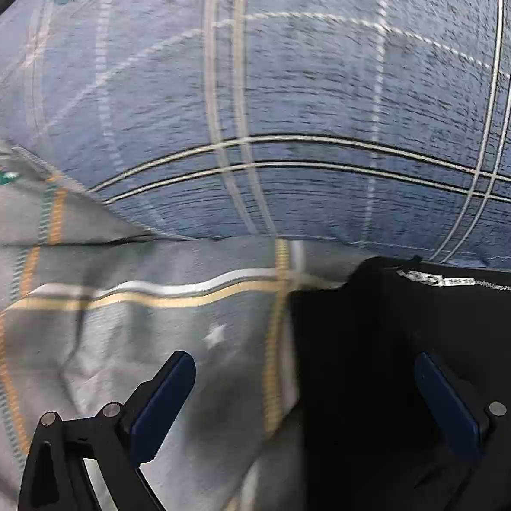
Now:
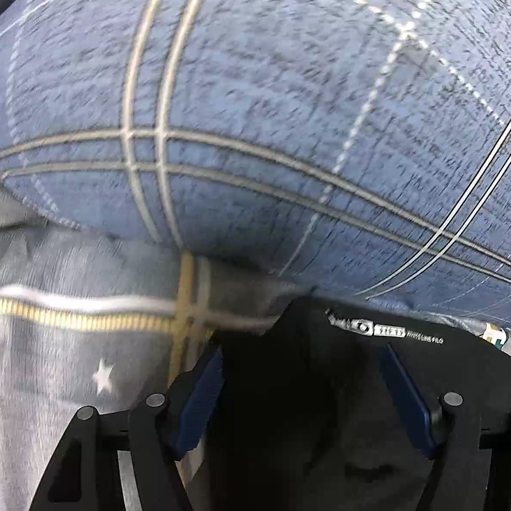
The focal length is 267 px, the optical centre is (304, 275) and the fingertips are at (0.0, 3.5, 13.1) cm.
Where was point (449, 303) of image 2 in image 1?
out of view
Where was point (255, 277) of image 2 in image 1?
[342, 248]
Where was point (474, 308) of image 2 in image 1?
out of view
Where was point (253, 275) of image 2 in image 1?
[340, 247]
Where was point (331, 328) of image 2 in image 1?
[400, 279]
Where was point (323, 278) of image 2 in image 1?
[398, 241]
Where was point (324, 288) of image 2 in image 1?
[403, 251]
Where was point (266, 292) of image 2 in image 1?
[351, 257]
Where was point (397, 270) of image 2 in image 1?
[457, 220]
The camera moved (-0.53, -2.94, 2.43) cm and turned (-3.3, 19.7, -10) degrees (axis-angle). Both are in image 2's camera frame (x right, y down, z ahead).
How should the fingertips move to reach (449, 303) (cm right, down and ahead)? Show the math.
Same point in image 1: out of view, so can't triangulate
Depth ~ 19.2 cm
Right of the camera ~ 11.7 cm
Down from the camera ~ 2.3 cm
Offset = (right, down, depth) - fingertips = (11.7, 2.3, 19.2) - (0.0, 3.5, 13.1) = (11.7, -1.2, 6.1) cm
Between the fingers? no
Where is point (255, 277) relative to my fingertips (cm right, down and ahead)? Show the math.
Same point in image 1: (342, 248)
Lens distortion: small
Corrected for the turn = (342, 248) rotated by (3.3, -19.7, 10) degrees = (255, 231)
Disparity in y = 231 - 277 = -46 px
Pixels from centre = 231 - 275 = -44 px
Depth = (focal length * move down - pixels from centre * move ahead) / disparity = (267 * (-2.94) - (-44) * 2.43) / (-46) = (-784.98 - (-106.92)) / (-46) = -678.06 / (-46) = 14.7 cm
Right of the camera = (x - centre x) * depth / focal length = (255 - 304) * 14.7 / 267 = -2.7 cm
Down from the camera = (y - centre y) * depth / focal length = (277 - 275) * 14.7 / 267 = 0.1 cm
Offset = (right, down, depth) - fingertips = (-2.7, 0.1, 14.7) - (0.0, 3.5, 13.1) = (-2.7, -3.4, 1.6) cm
Between the fingers? no
